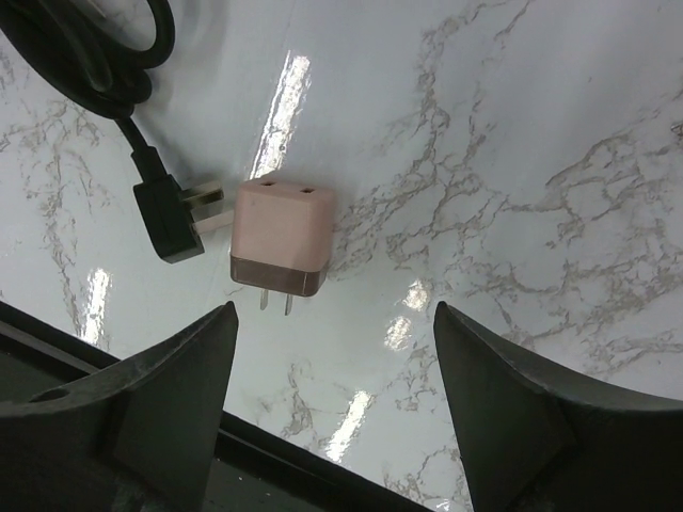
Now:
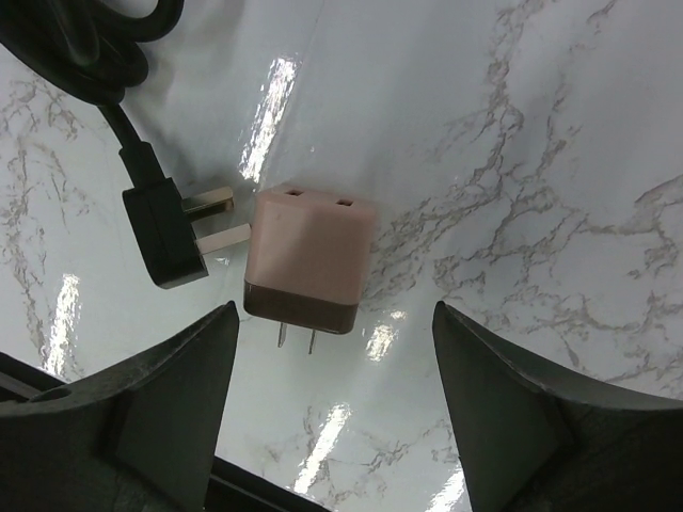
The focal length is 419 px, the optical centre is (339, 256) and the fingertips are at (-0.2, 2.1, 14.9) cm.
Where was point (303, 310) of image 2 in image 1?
[278, 278]
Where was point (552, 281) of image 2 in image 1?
[483, 252]
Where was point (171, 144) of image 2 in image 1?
[172, 147]
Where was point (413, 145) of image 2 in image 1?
[363, 142]
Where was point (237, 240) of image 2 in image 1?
[224, 223]
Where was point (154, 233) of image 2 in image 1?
[158, 218]
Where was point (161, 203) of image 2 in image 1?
[163, 194]
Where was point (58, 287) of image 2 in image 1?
[87, 266]
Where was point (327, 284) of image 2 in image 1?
[294, 255]
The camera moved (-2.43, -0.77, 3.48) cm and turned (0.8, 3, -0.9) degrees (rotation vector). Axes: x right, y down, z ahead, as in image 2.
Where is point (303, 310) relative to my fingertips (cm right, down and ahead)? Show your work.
In image 1: (278, 278)
Lens distortion: small
Without the rotation = (278, 278) rotated by (-0.8, -3, 0.9) degrees = (255, 283)
Shift in x = 255 - 303 = -48 px
Pixels from centre = 255 - 339 = -84 px
Depth = (focal length · move right - pixels from centre · move ahead) / shift = (419 · (-2.43) - (-84) · 3.48) / (-48) = (-1018.17 - (-292.32)) / (-48) = -725.85 / (-48) = 15.1 cm
Right of the camera = (x - centre x) · depth / focal length = (303 - 339) · 15.1 / 419 = -1.3 cm
Down from the camera = (y - centre y) · depth / focal length = (310 - 256) · 15.1 / 419 = 1.9 cm
Offset = (right, down, depth) - fingertips = (-1.3, 1.9, 15.1) - (-0.2, 2.1, 14.9) = (-1.1, -0.2, 0.2) cm
Would the fingertips close on that exact spot? yes
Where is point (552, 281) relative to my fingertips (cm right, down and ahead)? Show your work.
In image 1: (483, 252)
Lens distortion: small
Without the rotation = (483, 252) rotated by (-0.8, -3, 0.9) degrees = (459, 260)
Shift in x = 459 - 552 = -93 px
Pixels from centre = 459 - 339 = 120 px
Depth = (focal length · move right - pixels from centre · move ahead) / shift = (419 · (-2.43) - 120 · 3.48) / (-93) = (-1018.17 - 417.6) / (-93) = -1435.77 / (-93) = 15.4 cm
Right of the camera = (x - centre x) · depth / focal length = (552 - 339) · 15.4 / 419 = 7.8 cm
Down from the camera = (y - centre y) · depth / focal length = (281 - 256) · 15.4 / 419 = 0.9 cm
Offset = (right, down, depth) - fingertips = (7.8, 0.9, 15.4) - (-0.2, 2.1, 14.9) = (8.0, -1.2, 0.5) cm
Would the fingertips close on that exact spot? no
